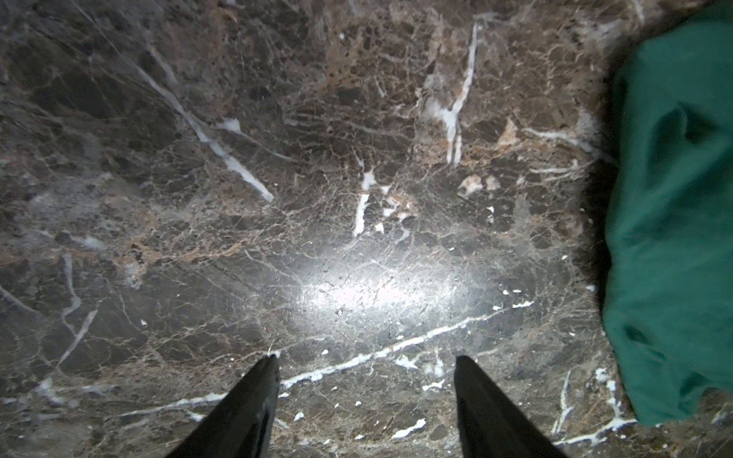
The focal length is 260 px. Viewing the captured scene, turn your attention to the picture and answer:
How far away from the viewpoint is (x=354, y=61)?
0.441 ft

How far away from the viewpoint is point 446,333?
192 millimetres

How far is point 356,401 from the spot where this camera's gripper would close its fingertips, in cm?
12.8

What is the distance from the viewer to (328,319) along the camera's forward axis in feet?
0.571

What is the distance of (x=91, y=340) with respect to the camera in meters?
0.154

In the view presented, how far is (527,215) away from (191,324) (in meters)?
0.229

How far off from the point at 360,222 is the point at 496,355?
154mm

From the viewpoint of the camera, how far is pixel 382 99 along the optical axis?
0.465 feet

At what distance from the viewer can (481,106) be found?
0.493ft

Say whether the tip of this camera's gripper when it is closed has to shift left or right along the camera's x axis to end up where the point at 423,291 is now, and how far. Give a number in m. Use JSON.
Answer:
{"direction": "right", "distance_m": 0.044}

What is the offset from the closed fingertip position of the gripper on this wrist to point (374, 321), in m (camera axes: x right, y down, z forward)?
(0.010, 0.014, 0.084)

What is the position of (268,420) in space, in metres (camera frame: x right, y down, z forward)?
(-0.031, 0.063, 0.088)

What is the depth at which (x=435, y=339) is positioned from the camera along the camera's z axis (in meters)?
0.192

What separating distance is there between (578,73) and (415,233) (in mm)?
132

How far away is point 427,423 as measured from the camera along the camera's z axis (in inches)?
8.44

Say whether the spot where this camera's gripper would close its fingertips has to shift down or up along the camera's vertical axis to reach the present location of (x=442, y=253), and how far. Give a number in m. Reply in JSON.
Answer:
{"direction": "up", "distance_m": 0.030}

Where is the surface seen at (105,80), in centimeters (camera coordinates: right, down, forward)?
(-12.1, -6.3, 12.2)

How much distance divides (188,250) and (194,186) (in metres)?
0.036

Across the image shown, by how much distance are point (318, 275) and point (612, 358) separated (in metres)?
0.270

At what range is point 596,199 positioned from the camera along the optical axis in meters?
0.179

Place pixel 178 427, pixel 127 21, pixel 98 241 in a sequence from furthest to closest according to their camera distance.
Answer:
1. pixel 178 427
2. pixel 98 241
3. pixel 127 21

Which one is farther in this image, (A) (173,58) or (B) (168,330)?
(B) (168,330)

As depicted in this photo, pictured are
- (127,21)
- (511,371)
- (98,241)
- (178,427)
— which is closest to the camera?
(127,21)

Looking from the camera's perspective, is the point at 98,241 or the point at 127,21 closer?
the point at 127,21

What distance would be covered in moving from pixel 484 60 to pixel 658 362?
0.889ft

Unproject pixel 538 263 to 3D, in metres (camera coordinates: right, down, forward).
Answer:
(0.130, 0.028, 0.187)

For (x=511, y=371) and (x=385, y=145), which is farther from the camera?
(x=511, y=371)
